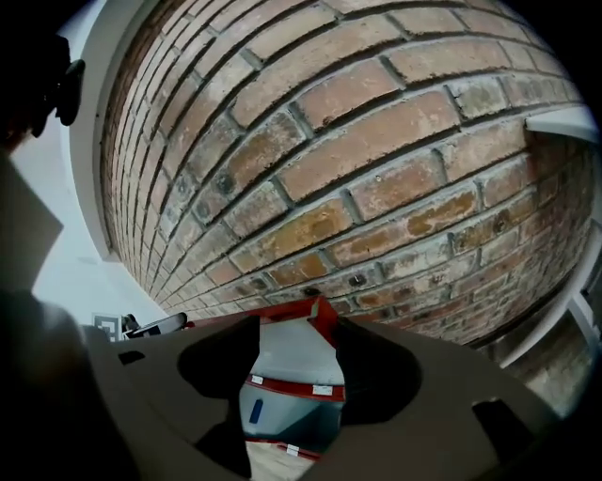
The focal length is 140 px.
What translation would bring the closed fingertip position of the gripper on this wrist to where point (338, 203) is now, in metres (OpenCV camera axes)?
(0.053, -0.102, 0.058)

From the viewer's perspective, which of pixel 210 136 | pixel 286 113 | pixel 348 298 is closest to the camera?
pixel 286 113

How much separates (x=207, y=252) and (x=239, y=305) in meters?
0.179

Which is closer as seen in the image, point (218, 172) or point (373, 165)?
point (373, 165)

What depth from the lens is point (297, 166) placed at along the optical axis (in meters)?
0.154

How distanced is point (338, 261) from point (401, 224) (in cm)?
10.1

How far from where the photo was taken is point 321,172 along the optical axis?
151mm

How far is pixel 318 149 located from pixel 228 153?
0.120 metres

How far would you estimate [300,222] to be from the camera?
18.9cm

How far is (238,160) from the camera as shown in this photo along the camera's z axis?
0.163 metres

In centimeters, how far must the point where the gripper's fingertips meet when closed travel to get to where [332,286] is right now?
14.5

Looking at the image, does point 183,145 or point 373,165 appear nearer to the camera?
point 373,165

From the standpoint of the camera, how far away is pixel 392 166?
0.421 feet

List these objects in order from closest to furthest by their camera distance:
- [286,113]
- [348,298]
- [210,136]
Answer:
[286,113] < [210,136] < [348,298]

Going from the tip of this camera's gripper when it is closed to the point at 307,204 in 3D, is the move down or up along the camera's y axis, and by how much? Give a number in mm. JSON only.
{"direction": "up", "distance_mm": 103}

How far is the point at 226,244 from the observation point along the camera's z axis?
24.5 centimetres

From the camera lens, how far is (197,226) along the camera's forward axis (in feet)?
0.794

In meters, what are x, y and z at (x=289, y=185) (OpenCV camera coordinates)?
(-0.014, -0.072, 0.167)

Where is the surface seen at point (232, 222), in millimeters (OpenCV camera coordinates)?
(-109, -35, 216)

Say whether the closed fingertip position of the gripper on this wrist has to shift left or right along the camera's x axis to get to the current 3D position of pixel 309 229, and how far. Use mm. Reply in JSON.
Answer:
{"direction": "right", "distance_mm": 20}

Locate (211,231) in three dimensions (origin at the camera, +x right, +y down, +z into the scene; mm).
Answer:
(-165, -23, 239)

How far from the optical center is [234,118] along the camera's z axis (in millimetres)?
135

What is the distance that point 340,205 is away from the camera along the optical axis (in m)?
0.165

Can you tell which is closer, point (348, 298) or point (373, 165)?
point (373, 165)

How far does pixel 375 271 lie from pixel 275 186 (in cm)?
18.9

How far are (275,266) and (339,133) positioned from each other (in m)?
0.213

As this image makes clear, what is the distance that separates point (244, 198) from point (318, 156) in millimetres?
116
